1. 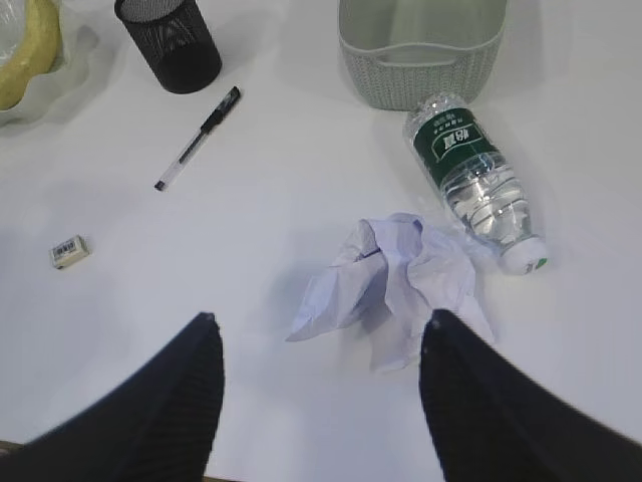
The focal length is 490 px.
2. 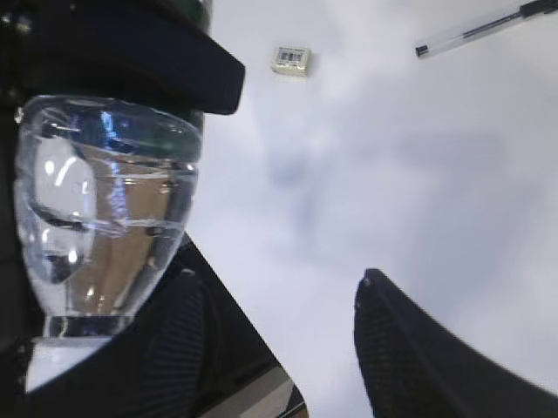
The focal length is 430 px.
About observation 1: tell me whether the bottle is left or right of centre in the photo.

right

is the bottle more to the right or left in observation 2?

left

